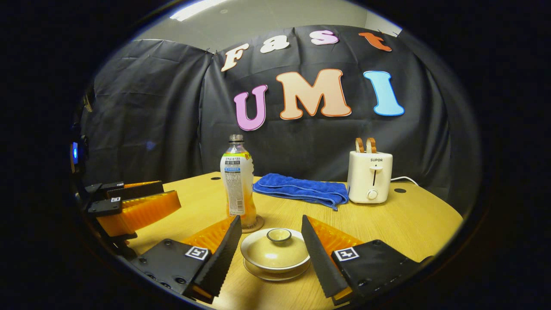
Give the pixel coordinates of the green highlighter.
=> No green highlighter in this image.
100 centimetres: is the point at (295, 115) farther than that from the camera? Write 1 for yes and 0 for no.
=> 0
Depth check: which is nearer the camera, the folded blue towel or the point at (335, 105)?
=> The folded blue towel.
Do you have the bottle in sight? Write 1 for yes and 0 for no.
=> 1
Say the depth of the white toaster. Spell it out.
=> Thirty-two centimetres.
